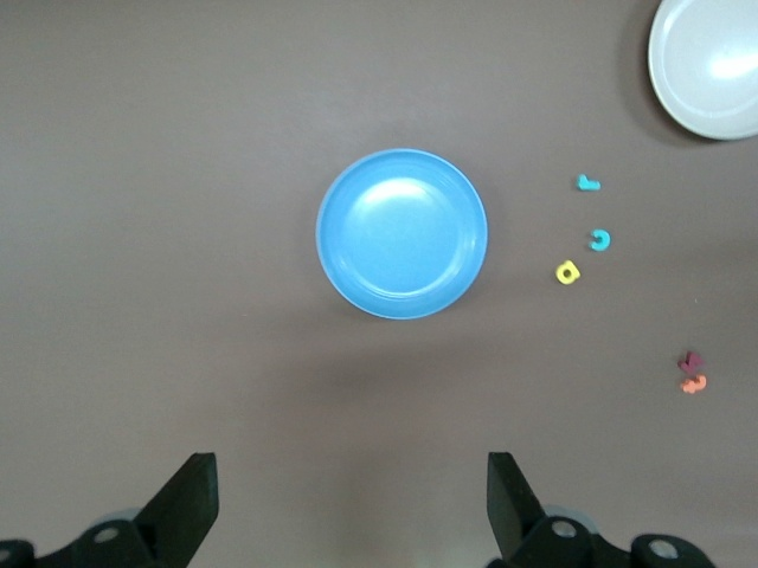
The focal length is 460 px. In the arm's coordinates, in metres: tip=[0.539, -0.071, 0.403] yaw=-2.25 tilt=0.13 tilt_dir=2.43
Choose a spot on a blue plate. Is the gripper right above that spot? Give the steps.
Blue plate: at (402, 234)
Spot straight below the gripper: (375, 268)
Gap right in the image ≈ 0.033 m
Gap up in the image ≈ 0.039 m
Image right, in the arm's axes = (cos(yaw), sin(yaw)) = (cos(-2.25), sin(-2.25)) = (-0.628, -0.778)
Image up, in the arm's axes = (-sin(yaw), cos(yaw)) = (0.778, -0.628)
Move = gap right × image right + gap up × image up = 0.033 × (-0.628, -0.778) + 0.039 × (0.778, -0.628) = (0.010, -0.050) m
Target = tip + move = (0.539, -0.071) + (0.010, -0.050) = (0.549, -0.121) m
Length of the move = √(0.010² + (-0.050)²) = 0.051 m
Lined up (within 0.02 m)? 0.051 ≥ 0.02, so no
